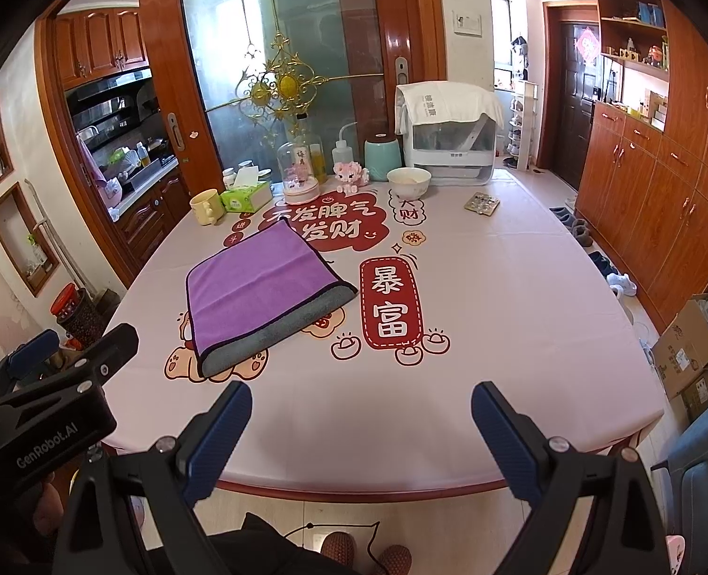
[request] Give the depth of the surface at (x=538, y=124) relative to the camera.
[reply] 2.357 metres.
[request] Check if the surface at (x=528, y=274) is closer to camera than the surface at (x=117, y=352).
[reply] No.
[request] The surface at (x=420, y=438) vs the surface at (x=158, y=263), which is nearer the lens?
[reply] The surface at (x=420, y=438).
